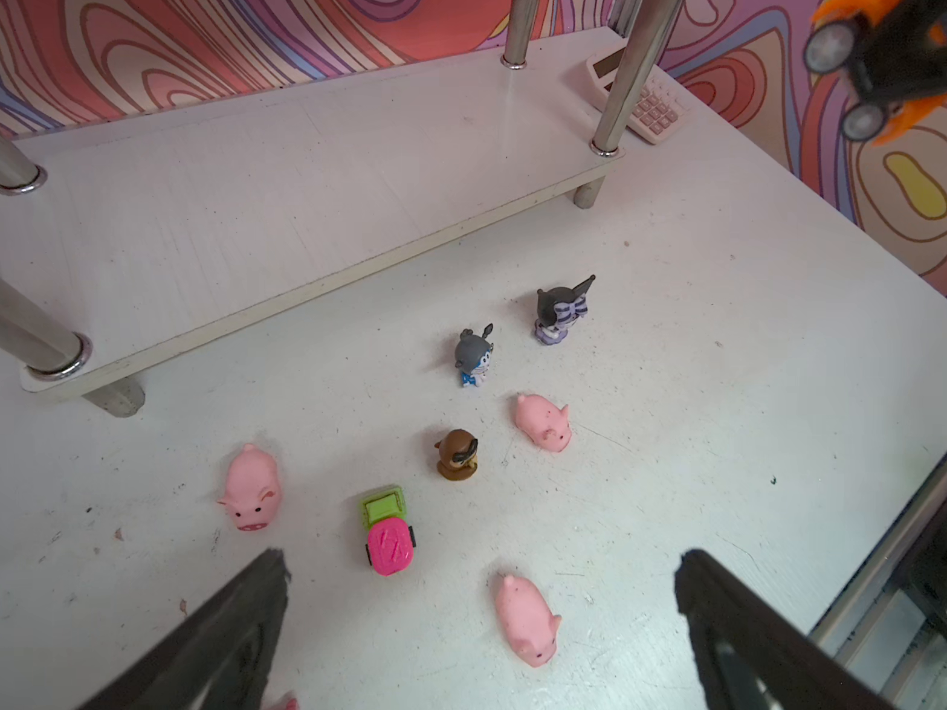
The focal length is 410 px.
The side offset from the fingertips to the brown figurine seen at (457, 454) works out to 15mm to the left.
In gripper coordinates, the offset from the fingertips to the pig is 29mm to the right, 157mm down and 84mm forward.
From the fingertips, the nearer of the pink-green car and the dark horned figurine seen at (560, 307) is the pink-green car.
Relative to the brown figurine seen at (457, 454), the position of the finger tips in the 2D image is lower.
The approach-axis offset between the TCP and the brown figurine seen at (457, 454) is 144mm.
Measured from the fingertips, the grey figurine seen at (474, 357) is 216mm away.
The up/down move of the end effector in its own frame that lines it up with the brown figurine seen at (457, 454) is 91mm down.
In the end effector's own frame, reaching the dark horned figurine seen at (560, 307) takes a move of 63mm to the right, 32mm down and 235mm forward.
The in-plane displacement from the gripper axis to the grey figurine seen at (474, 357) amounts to 5mm to the left and 59mm down.
